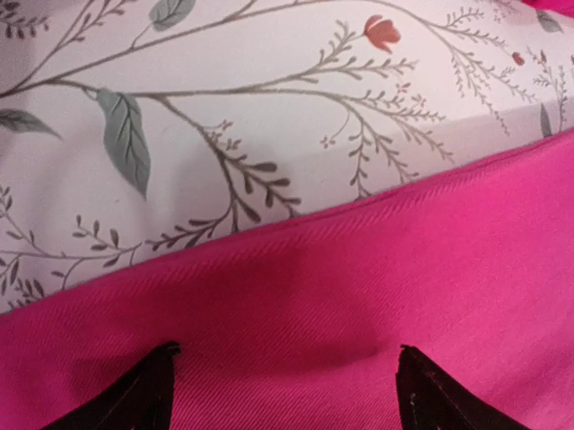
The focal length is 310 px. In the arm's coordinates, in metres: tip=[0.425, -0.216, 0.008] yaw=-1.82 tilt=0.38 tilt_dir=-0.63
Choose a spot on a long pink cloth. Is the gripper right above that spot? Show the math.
Long pink cloth: pixel (290, 315)
Where the gripper would land: (283, 359)
Offset right in the picture ≈ 0.002 m
Offset up in the picture ≈ 0.017 m
Picture right, in the arm's axes = (cos(yaw), sin(yaw)) = (cos(-1.82), sin(-1.82)) = (-0.247, -0.969)
Picture up, in the arm's axes = (-sin(yaw), cos(yaw)) = (0.969, -0.247)
Move = offset right × picture right + offset up × picture up = 0.002 × (-0.247, -0.969) + 0.017 × (0.969, -0.247) = (0.016, -0.006) m
Goal = tip + move = (0.425, -0.216) + (0.016, -0.006) = (0.441, -0.222) m
Distance to move = √(0.016² + (-0.006)²) = 0.017 m
Lined up (within 0.02 m)? 0.017 < 0.02, so yes
